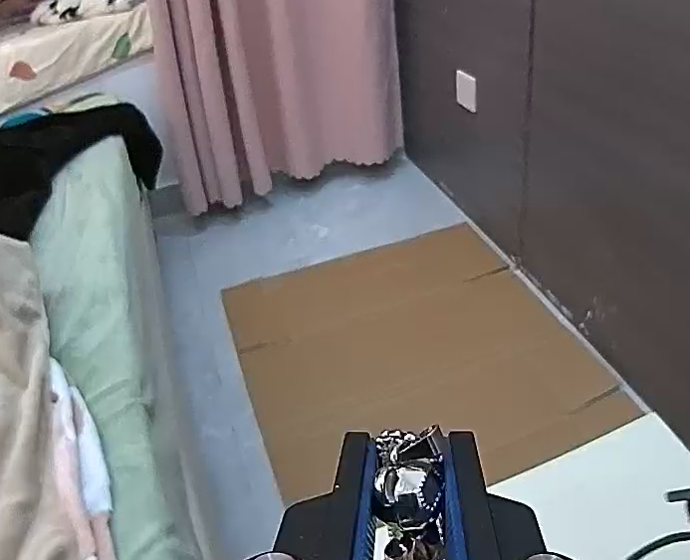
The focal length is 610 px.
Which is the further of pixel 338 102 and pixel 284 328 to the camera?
pixel 338 102

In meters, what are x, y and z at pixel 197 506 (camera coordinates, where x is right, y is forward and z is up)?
(-0.192, 0.731, -0.287)

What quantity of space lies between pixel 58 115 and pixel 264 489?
900 millimetres

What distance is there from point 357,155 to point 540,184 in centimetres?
72.8

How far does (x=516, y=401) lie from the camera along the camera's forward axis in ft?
3.71

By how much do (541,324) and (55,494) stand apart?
1.06 m

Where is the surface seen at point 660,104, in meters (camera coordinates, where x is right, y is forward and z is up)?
(0.486, 0.838, 0.278)

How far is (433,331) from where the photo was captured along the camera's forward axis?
4.328ft

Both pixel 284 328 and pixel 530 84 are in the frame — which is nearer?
pixel 530 84

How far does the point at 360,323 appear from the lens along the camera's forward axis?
4.495ft

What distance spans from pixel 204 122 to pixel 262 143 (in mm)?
194

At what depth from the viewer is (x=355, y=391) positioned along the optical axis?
121.1cm

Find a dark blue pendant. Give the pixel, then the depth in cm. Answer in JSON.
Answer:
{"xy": [407, 491], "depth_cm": 10.9}

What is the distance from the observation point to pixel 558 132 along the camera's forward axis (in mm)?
1141

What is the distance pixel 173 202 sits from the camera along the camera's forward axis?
1.79m

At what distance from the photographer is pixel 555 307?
1323 mm

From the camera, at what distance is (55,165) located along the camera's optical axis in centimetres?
113.5

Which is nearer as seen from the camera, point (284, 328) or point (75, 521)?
point (75, 521)
